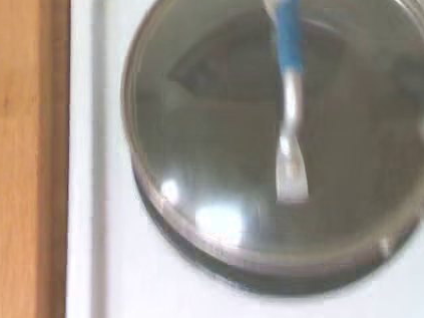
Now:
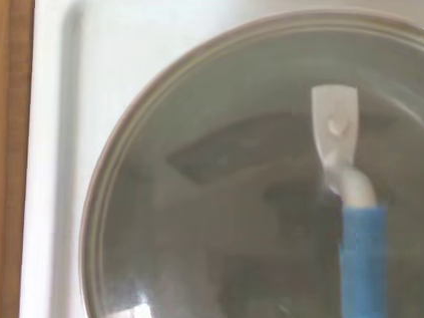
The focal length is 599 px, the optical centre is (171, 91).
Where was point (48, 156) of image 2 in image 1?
[85, 99]
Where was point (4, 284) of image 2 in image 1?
[55, 197]
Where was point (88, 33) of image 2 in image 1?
[110, 11]
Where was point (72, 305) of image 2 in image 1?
[108, 208]
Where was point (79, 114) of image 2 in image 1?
[106, 69]
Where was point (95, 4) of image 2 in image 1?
out of view
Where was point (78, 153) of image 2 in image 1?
[107, 97]
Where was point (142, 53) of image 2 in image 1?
hidden
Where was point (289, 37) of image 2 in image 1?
out of view
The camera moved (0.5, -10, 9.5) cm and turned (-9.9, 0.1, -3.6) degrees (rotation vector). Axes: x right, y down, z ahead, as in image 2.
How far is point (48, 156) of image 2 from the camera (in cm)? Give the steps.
Match in image 1: (85, 99)
Lens distortion: small
Without the rotation = (85, 99) rotated by (9.9, -0.1, 3.6) degrees = (86, -11)
Disparity in y = -11 - 156 = -167 px
Pixels from centre = -11 - 91 = -102 px
Depth = (focal length * move down - pixels from centre * move ahead) / disparity = (599 * (-10) - (-102) * 9.5) / (-167) = (-5990 - (-969)) / (-167) = -5021 / (-167) = 30.1 cm
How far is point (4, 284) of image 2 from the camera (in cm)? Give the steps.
Match in image 1: (55, 197)
Lens distortion: small
Without the rotation = (55, 197) rotated by (9.9, -0.1, 3.6) degrees = (52, 85)
Disparity in y = 85 - 284 = -199 px
Pixels from centre = 85 - 91 = -6 px
Depth = (focal length * move down - pixels from centre * move ahead) / disparity = (599 * (-10) - (-6) * 9.5) / (-199) = (-5990 - (-57)) / (-199) = -5933 / (-199) = 29.8 cm
